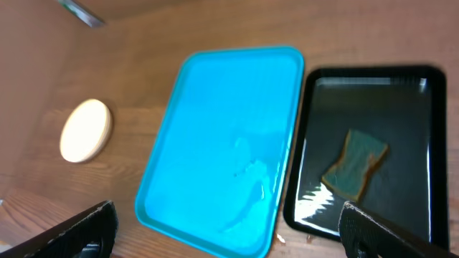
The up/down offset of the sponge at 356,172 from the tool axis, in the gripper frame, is 0.120 meters down.
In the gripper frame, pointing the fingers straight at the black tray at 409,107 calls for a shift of 0.269 meters to the right and 0.044 meters down.
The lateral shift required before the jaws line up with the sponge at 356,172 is 0.179 meters to the right.
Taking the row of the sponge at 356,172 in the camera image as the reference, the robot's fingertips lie below it.
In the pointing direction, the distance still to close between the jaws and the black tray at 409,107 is 0.255 meters.
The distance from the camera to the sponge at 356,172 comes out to 0.324 meters.
